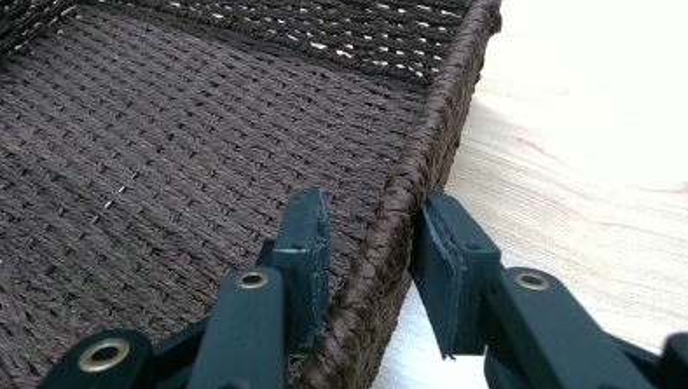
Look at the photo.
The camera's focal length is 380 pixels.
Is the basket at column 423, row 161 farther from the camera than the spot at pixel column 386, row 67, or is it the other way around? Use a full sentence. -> Between the basket at column 423, row 161 and the spot at pixel column 386, row 67, the object deeper in the scene is the spot at pixel column 386, row 67.
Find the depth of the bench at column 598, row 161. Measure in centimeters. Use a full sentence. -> The camera is separated from the bench at column 598, row 161 by 23.7 centimeters.
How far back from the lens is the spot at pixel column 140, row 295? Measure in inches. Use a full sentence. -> The distance between the lens and the spot at pixel column 140, row 295 is 7.4 inches.
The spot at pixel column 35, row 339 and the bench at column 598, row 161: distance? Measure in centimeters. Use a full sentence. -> The vector from the spot at pixel column 35, row 339 to the bench at column 598, row 161 has a length of 32.5 centimeters.
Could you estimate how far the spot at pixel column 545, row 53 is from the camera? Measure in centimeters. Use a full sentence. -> The range from the camera to the spot at pixel column 545, row 53 is 29.5 centimeters.
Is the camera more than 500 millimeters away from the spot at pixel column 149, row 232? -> No.
